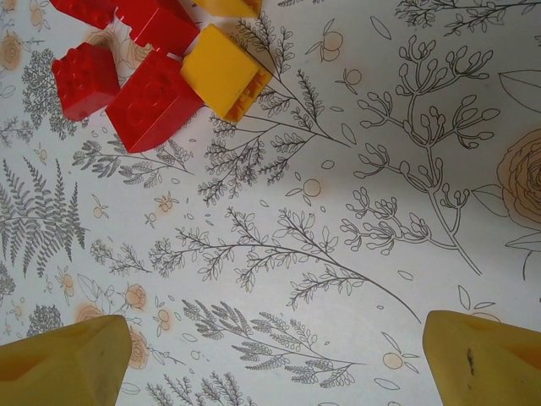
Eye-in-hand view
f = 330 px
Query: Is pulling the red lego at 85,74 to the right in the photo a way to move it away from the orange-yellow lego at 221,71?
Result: No.
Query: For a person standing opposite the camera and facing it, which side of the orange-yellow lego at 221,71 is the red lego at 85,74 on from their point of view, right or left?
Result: Right.
